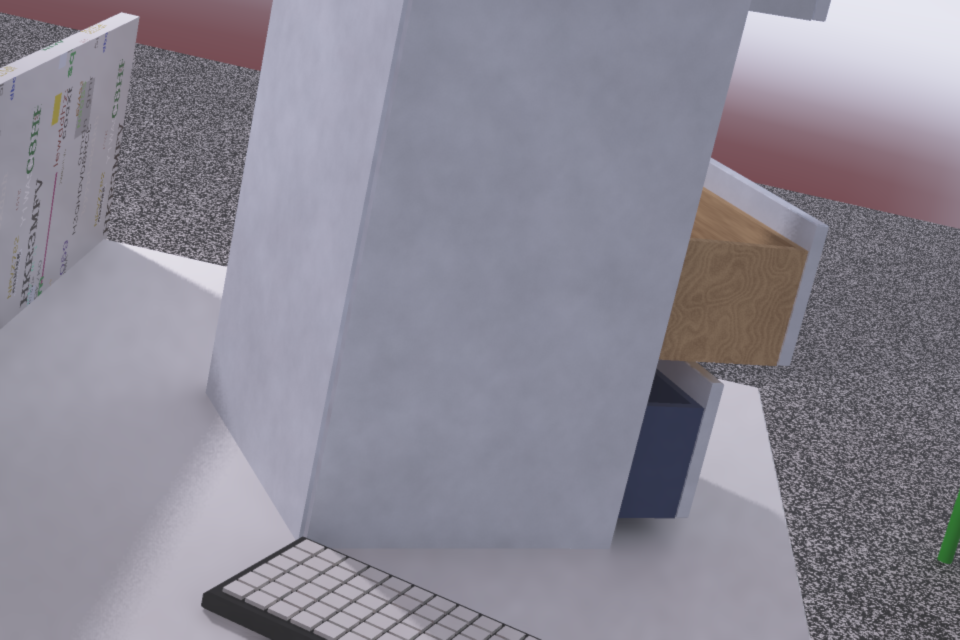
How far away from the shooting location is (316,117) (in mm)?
1355

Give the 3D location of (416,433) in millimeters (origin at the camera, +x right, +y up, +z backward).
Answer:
(-49, -87, -1333)

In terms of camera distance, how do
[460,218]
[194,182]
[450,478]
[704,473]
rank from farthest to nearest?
[194,182] → [704,473] → [450,478] → [460,218]

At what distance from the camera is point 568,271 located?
4.369ft

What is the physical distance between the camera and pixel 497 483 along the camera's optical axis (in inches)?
54.32

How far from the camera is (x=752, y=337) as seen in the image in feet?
4.778

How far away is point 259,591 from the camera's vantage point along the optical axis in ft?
3.996

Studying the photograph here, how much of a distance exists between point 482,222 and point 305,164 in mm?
172

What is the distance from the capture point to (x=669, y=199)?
134.3 cm

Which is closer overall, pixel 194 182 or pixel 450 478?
pixel 450 478

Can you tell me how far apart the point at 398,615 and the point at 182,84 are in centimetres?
471.6

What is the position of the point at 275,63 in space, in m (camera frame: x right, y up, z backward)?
(-0.172, 0.215, -1.456)

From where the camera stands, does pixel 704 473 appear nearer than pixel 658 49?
No

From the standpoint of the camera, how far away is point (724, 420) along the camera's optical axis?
1.807 meters

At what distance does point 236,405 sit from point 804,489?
85.21 inches

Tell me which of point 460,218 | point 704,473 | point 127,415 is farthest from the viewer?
point 704,473

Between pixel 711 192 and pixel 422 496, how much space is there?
425 mm

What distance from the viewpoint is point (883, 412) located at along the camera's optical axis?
4033 mm

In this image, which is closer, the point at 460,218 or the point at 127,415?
the point at 460,218

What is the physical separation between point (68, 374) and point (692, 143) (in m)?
0.607

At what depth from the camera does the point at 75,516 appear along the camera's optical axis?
130.3cm

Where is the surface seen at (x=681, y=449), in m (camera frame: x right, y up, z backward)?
(0.171, -0.110, -1.471)

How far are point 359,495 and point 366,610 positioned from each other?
5.14 inches
